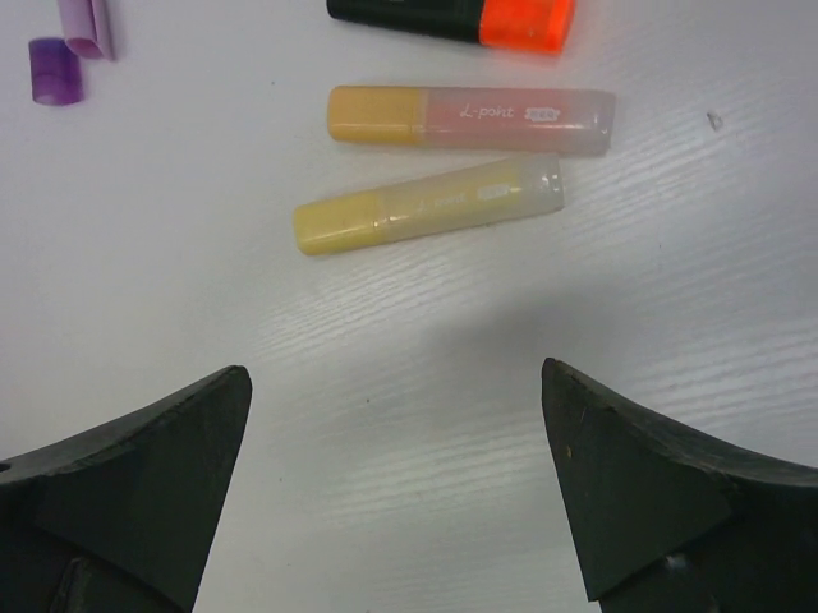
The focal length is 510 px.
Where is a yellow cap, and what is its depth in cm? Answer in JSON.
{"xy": [385, 115], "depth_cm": 20.9}
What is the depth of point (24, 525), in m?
0.064
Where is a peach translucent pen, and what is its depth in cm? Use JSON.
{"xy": [569, 121], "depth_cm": 19.1}
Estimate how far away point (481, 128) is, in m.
0.200
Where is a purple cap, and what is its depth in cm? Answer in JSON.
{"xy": [55, 67], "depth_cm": 26.7}
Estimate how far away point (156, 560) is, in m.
0.095
